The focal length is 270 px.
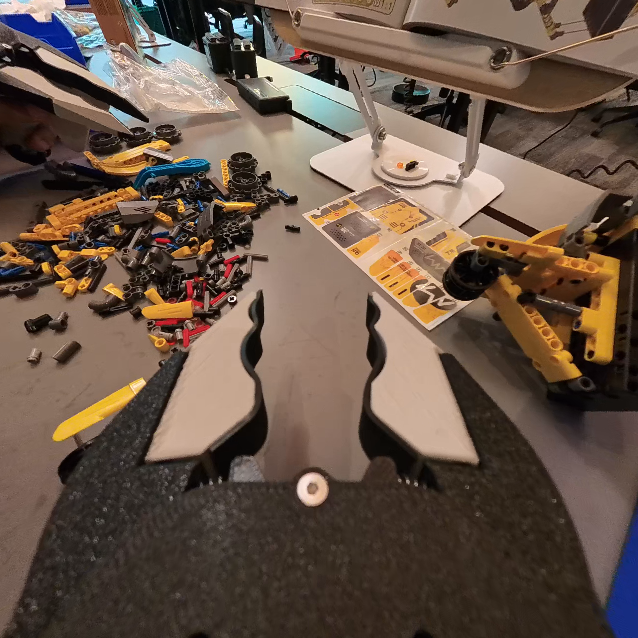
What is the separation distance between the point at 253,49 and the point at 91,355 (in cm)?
68.5

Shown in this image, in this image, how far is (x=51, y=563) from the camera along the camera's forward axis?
0.045m

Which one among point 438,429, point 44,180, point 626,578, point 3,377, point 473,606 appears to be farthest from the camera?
point 44,180

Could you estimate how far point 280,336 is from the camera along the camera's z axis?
21.1cm

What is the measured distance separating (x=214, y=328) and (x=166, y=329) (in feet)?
0.430

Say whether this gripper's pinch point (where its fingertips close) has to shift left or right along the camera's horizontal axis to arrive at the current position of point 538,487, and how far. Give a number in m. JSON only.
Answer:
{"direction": "right", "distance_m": 0.046}

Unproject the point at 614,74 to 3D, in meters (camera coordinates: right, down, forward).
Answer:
(0.173, -0.143, 0.157)

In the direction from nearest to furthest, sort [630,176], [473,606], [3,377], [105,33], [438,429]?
[473,606], [438,429], [3,377], [105,33], [630,176]

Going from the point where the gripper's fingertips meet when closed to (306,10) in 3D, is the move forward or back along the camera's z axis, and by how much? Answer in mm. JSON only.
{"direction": "forward", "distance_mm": 85}

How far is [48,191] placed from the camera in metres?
0.320

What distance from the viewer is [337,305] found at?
0.757 ft

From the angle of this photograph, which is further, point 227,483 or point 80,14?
point 80,14

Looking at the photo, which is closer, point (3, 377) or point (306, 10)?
point (3, 377)

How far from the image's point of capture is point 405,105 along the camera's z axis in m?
2.588

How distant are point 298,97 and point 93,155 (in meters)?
0.384

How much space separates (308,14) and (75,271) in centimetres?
30.7

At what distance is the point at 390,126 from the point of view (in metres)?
0.465

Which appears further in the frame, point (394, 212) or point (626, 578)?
point (394, 212)

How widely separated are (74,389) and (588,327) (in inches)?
12.85

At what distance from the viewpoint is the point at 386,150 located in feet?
1.283

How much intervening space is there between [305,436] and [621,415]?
21.2cm

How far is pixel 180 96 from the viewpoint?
17.44 inches

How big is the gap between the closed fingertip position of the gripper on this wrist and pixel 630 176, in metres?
2.988

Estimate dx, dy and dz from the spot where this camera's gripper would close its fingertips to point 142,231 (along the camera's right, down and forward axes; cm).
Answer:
(-18.2, -7.6, 12.3)

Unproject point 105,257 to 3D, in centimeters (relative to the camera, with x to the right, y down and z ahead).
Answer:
(-20.4, -5.8, 25.5)

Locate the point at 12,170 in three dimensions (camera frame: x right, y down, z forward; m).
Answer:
(-0.394, -0.190, 0.344)

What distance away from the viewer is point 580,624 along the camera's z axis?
40 millimetres
